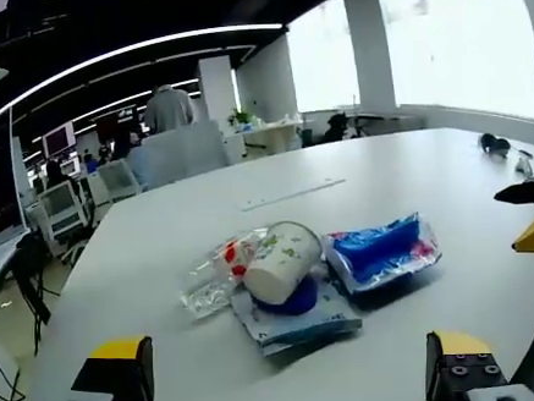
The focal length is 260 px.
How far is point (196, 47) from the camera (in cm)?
405.4
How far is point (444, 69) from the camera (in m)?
1.809
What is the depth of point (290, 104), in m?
4.539
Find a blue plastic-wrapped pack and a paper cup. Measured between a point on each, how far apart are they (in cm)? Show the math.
Blue plastic-wrapped pack: at (369, 258), depth ≈ 28.5 cm
Paper cup: at (290, 248), depth ≈ 27.4 cm
Gap in the image plane ≈ 9.3 cm
Depth gap = 28.5 - 27.4 = 1.1 cm
Straight-line distance = √(gap in the image plane² + depth gap²) = √(9.3² + 1.1²) = 9.4 cm
